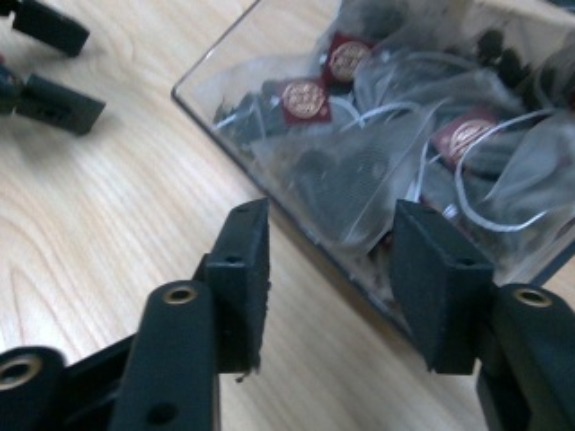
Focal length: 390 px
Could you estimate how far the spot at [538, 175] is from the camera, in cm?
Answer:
10.2 cm
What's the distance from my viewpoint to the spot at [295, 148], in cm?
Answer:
15.0 cm
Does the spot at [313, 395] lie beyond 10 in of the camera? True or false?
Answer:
false
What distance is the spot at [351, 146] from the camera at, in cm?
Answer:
14.2 cm
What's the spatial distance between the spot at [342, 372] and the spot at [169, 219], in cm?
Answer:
11.2 cm
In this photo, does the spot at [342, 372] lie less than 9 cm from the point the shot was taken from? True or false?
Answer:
false
